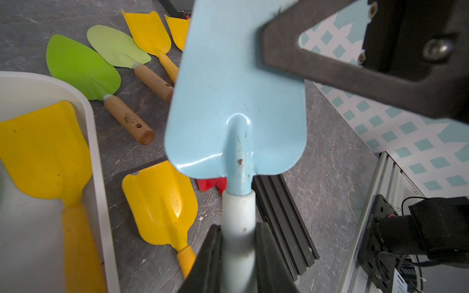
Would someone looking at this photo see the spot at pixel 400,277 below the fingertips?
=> yes
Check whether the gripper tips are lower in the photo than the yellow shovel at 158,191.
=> yes
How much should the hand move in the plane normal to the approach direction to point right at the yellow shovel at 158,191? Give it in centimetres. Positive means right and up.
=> (-9.4, -5.1)
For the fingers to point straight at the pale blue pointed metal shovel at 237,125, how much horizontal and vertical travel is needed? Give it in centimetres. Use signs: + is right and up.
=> (0.0, 5.8)
